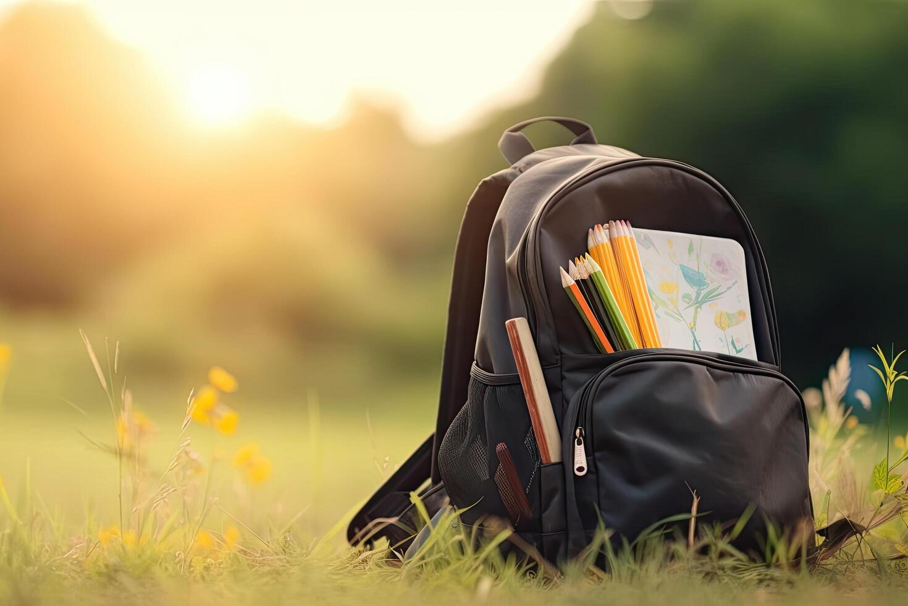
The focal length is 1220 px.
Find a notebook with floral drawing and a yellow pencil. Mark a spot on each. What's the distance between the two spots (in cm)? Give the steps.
Notebook with floral drawing: pixel (698, 292), depth ≈ 117.9 cm
Yellow pencil: pixel (631, 280), depth ≈ 111.4 cm
Offset across the image ≈ 7.5 cm
Depth offset = 117.9 − 111.4 = 6.5 cm
Straight-line distance = √(offset across the image² + depth offset²) = √(7.5² + 6.5²) = 9.9 cm
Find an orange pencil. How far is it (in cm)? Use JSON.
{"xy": [643, 284], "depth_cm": 111.4}
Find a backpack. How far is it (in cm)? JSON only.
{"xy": [591, 390], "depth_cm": 106.8}
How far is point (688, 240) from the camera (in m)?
1.190
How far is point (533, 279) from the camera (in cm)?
109.7
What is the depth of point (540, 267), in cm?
110.0
